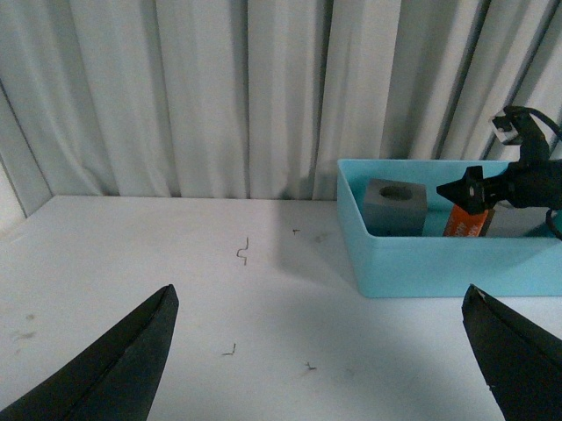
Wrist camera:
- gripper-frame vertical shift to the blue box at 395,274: down: 20.9 centimetres
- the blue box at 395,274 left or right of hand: right
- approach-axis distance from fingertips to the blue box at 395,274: 25.9 centimetres
